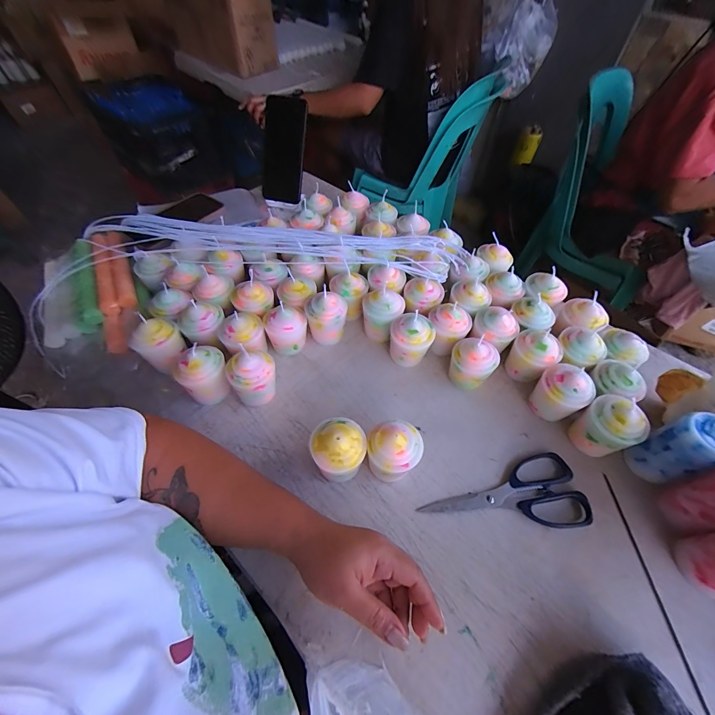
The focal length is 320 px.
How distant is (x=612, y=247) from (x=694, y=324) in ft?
2.273

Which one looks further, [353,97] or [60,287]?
[353,97]

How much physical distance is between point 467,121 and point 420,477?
1.153 m

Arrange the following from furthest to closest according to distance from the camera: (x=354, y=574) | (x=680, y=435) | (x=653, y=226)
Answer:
(x=653, y=226) → (x=680, y=435) → (x=354, y=574)

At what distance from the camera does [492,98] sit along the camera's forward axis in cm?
101.7

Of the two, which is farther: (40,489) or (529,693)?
(529,693)

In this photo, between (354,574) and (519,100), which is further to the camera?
(519,100)

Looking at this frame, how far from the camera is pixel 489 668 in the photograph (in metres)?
0.280

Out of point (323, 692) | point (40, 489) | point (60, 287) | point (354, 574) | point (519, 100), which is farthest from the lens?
point (519, 100)

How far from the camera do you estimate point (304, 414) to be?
414 mm

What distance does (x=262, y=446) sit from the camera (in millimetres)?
388

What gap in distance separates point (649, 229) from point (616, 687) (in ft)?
3.698

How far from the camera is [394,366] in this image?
46.4 centimetres

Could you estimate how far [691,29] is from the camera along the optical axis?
1.148 meters

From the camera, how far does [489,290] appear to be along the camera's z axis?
18.72 inches

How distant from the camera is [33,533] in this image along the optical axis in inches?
7.02

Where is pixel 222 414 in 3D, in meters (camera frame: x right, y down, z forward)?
(-0.172, 0.073, 0.411)

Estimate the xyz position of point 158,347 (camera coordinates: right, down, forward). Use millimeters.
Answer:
(-247, -13, 399)

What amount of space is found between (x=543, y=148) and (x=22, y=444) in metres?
2.217

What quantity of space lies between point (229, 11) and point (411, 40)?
1.701 ft

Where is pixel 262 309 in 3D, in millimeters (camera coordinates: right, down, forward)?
(-133, -67, 450)

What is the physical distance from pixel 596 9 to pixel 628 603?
1945 millimetres

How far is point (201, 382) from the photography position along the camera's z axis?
0.375m
